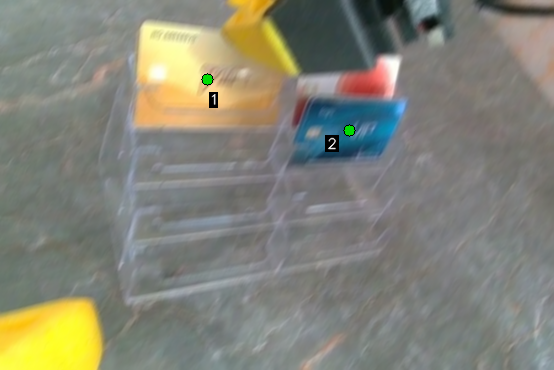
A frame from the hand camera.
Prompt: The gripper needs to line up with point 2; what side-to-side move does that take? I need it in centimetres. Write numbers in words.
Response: one centimetre to the right

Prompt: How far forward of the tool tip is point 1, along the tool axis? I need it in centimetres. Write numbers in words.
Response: twenty centimetres

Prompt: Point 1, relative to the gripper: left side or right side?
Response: left

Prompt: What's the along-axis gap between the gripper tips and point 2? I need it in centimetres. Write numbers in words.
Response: twenty-five centimetres

